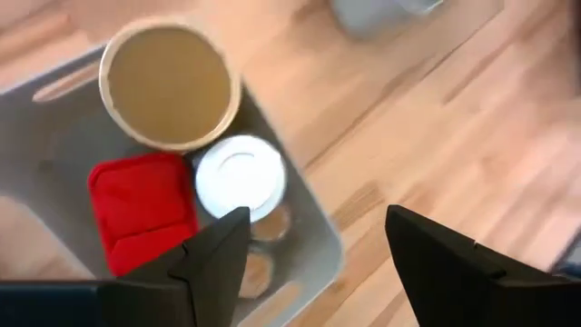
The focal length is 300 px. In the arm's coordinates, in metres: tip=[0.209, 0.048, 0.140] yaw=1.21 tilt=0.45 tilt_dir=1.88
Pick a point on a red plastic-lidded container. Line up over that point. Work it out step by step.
Red plastic-lidded container: at (140, 185)
Going straight down, the gripper lands at: (278, 195)
Error right in the image ≈ -0.069 m
Error up in the image ≈ 0.005 m
Image right, in the arm's axes = (cos(yaw), sin(yaw)) = (cos(1.21), sin(1.21)) = (0.353, 0.936)
Image up, in the arm's axes = (-sin(yaw), cos(yaw)) = (-0.936, 0.353)
Move = error right × image right + error up × image up = -0.069 × (0.353, 0.936) + 0.005 × (-0.936, 0.353) = (-0.029, -0.063) m
Target = tip + move = (0.209, 0.048) + (-0.029, -0.063) = (0.180, -0.015) m
Length of the move = √((-0.029)² + (-0.063)²) = 0.069 m
Lined up before moving (within 0.02 m)? 0.069 ≥ 0.02, so no
